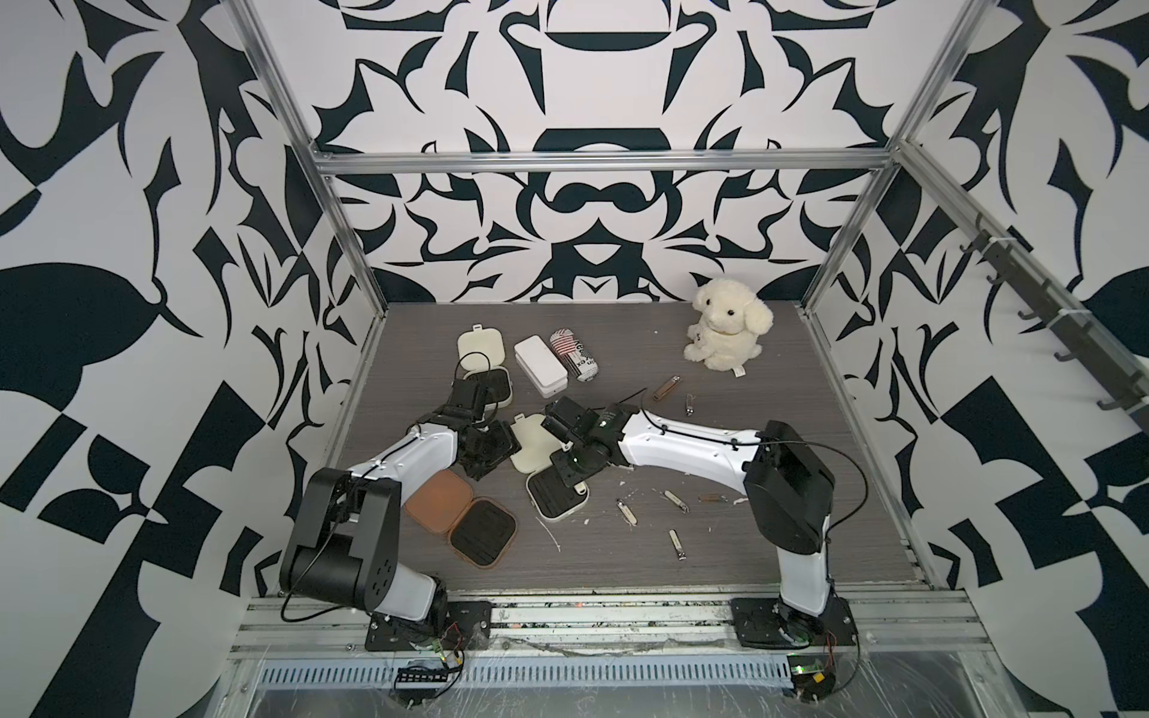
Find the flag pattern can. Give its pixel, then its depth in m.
(564, 342), 1.103 m
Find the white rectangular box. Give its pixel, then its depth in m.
(532, 353), 1.064 m
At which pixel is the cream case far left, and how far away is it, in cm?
(482, 349), 111.3 cm
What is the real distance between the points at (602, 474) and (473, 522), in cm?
27.0
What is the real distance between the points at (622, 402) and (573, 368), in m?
0.283
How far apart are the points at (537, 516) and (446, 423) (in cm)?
31.7
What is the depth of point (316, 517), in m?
0.452
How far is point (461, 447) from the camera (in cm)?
67.6
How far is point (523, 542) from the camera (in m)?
0.847
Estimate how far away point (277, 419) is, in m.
0.866
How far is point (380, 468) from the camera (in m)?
0.511
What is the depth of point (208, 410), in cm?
69.3
